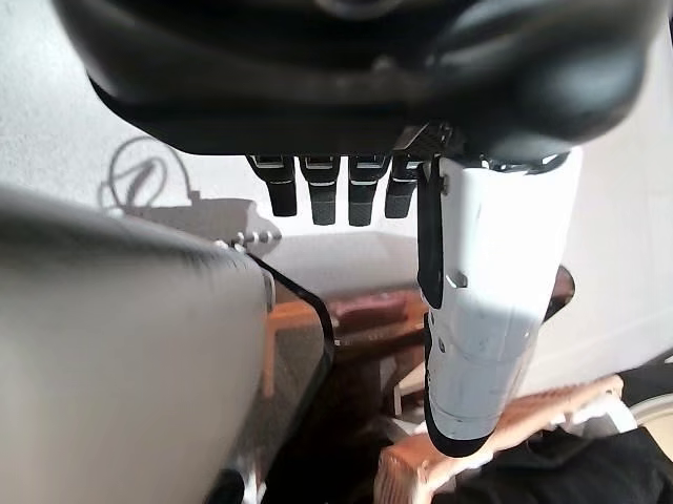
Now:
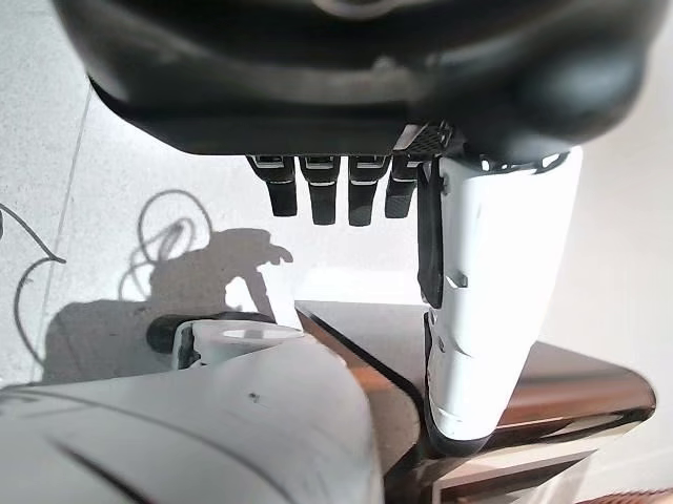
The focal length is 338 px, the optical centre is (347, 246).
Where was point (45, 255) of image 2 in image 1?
out of view
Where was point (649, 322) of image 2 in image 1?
[588, 224]
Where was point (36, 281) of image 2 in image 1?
out of view
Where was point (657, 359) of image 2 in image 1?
[595, 257]
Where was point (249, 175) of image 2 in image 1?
hidden
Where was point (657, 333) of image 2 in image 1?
[595, 233]
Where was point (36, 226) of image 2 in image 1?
out of view
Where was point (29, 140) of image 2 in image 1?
out of view
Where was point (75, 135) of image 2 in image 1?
out of view
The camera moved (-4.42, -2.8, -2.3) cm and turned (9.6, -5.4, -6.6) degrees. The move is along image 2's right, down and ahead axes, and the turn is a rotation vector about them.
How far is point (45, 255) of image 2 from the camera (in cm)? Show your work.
Same point in image 1: out of view, so can't triangulate
Estimated depth ~ 44.5 cm
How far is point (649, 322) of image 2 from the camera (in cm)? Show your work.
Same point in image 1: (588, 224)
Lens distortion: small
Without the rotation = (588, 224) rotated by (-9.6, 5.4, 6.6) degrees = (640, 314)
Parallax in x = 640 - 649 = -9 px, too small to triangulate
Estimated depth ~ 88.7 cm
